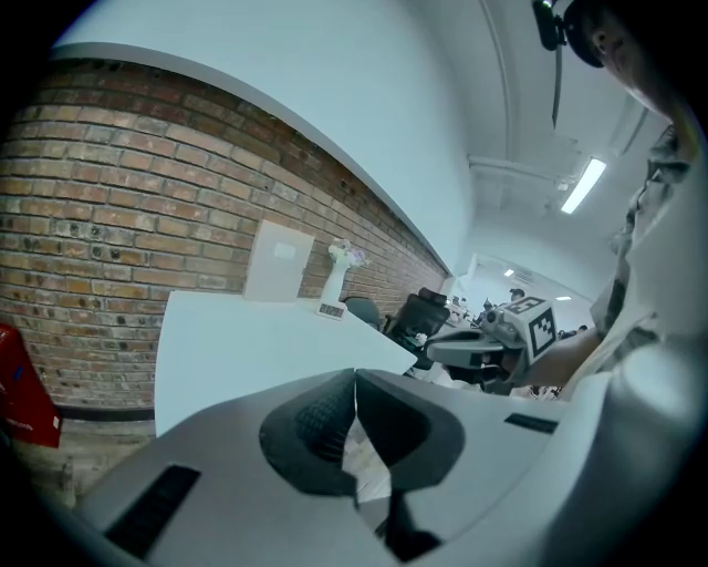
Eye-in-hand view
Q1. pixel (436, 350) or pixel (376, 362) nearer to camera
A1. pixel (436, 350)

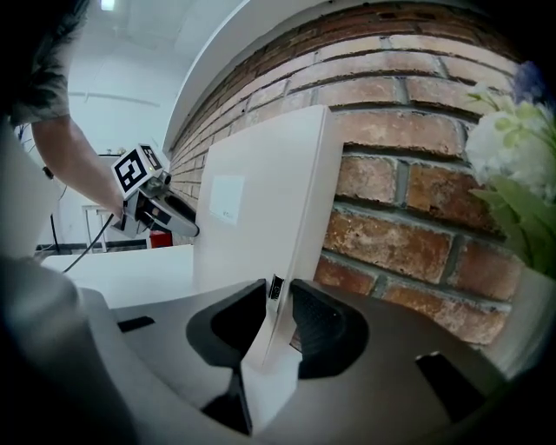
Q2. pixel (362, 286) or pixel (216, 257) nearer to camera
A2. pixel (362, 286)

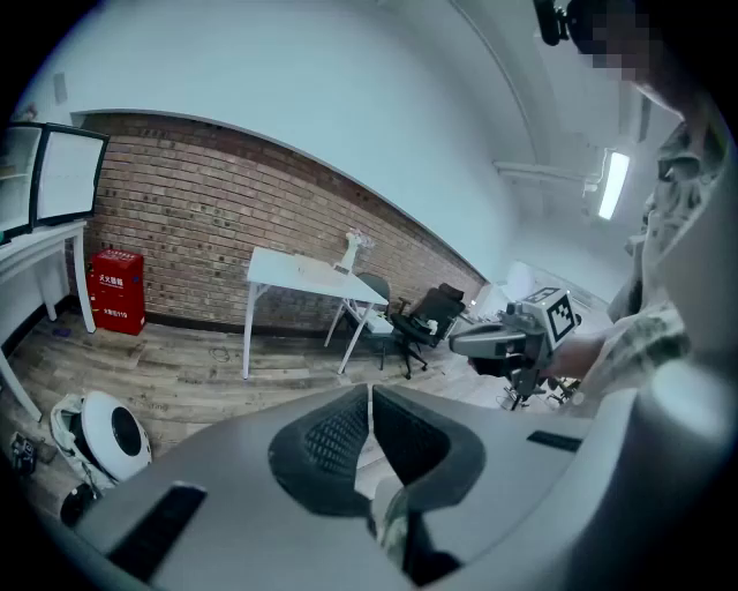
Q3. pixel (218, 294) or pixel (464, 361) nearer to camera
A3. pixel (218, 294)

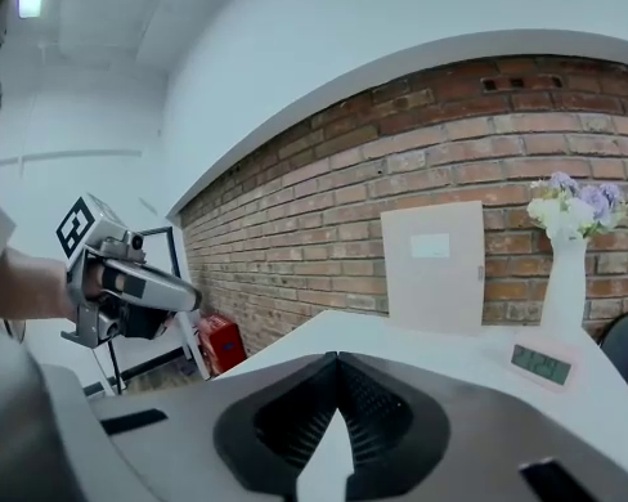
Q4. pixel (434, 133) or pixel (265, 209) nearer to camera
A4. pixel (434, 133)

